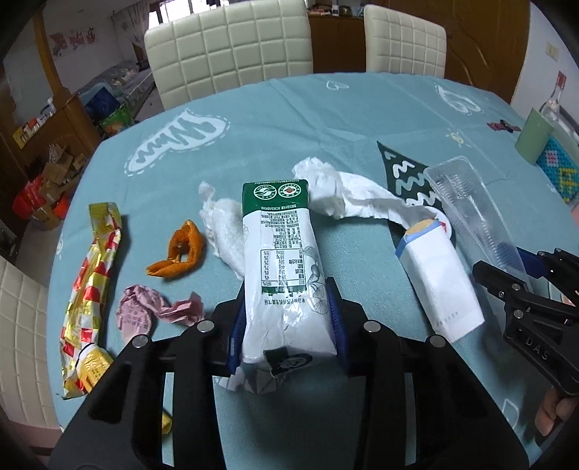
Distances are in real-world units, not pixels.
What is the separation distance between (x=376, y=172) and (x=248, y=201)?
5.67 inches

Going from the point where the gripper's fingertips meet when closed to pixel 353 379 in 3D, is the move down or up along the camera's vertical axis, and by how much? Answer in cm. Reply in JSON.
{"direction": "down", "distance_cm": 5.7}

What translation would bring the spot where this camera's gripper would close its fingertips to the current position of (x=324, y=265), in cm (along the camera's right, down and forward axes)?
(2.5, -1.1, 2.7)

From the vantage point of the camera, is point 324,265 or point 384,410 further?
point 324,265

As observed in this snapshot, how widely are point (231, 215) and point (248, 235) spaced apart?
2.6 centimetres

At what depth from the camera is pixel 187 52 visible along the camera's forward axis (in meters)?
0.345

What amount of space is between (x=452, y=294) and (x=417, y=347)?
71 mm

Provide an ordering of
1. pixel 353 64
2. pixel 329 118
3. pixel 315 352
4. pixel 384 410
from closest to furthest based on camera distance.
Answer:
pixel 384 410 → pixel 315 352 → pixel 329 118 → pixel 353 64

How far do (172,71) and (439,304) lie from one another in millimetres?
608

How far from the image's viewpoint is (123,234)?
0.183m

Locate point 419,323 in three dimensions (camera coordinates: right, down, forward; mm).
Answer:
(91, 63, 127)

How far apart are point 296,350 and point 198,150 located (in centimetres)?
25.0

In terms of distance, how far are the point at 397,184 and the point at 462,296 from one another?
0.125 m

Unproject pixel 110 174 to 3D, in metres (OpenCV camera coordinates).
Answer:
(-0.268, -0.086, 0.248)

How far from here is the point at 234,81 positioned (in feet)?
1.454

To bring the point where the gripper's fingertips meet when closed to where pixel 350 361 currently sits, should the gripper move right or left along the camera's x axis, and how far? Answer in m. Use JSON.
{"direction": "right", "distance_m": 0.020}

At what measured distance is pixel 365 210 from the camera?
167 mm

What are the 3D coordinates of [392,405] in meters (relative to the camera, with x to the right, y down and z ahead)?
(0.027, 0.045, 0.041)

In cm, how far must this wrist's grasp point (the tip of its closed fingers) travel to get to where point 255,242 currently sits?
4.1

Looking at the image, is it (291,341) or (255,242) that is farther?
(255,242)

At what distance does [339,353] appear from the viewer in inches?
2.81

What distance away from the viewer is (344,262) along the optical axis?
0.157m

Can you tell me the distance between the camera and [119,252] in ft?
0.565

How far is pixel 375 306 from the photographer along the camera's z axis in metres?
0.138

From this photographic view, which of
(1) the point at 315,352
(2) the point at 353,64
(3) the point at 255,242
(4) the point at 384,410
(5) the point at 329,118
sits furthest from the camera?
(2) the point at 353,64

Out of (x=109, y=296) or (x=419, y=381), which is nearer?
(x=419, y=381)

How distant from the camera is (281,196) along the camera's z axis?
0.123 m
